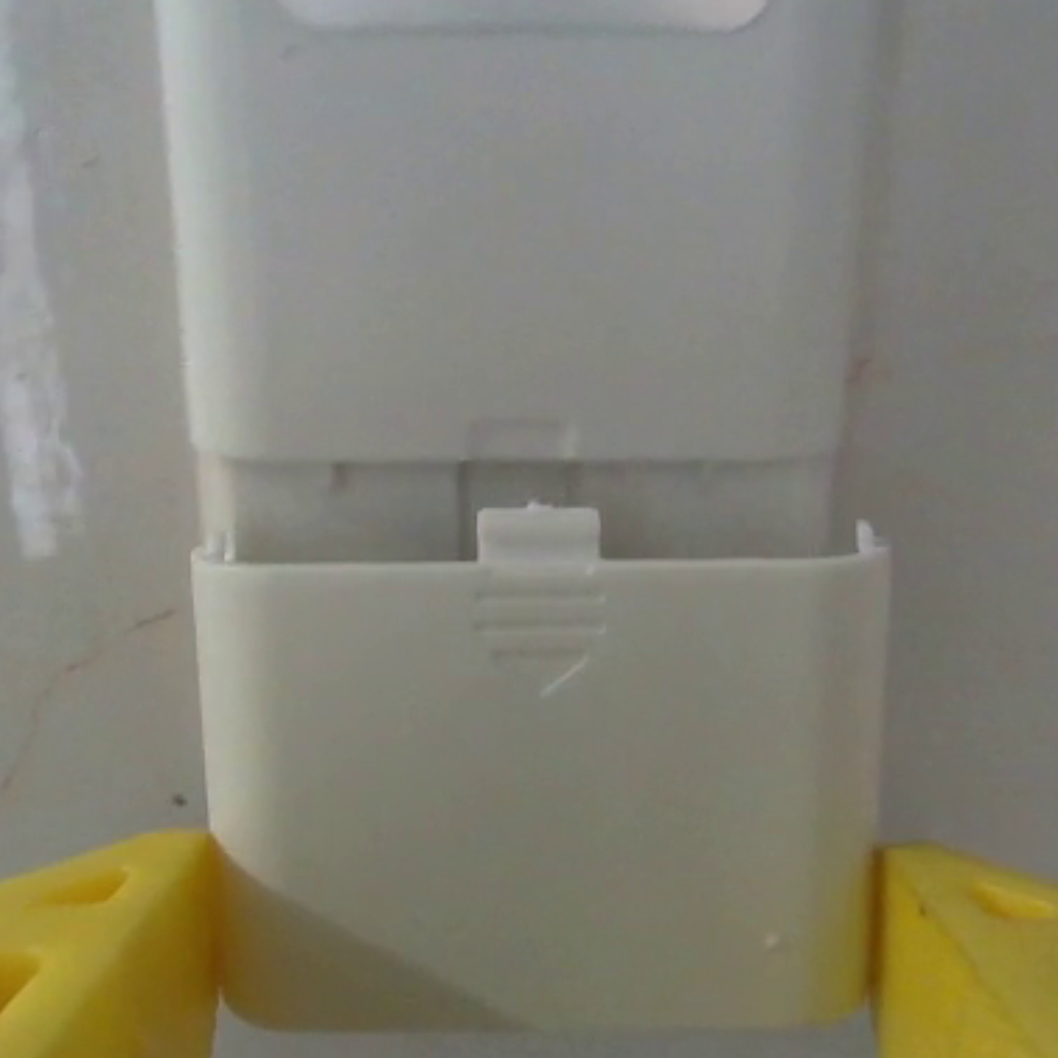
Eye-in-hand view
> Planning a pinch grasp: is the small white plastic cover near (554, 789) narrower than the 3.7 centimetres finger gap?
no
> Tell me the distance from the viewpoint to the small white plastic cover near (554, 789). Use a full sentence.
Relative to the camera, the small white plastic cover near (554, 789) sits at a depth of 8.2 centimetres.
